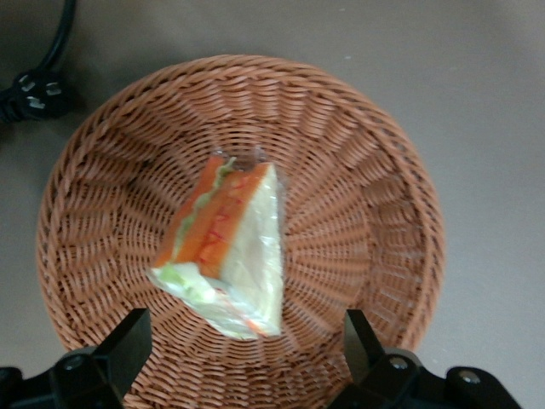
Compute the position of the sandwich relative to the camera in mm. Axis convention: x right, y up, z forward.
(-23, -19, 164)

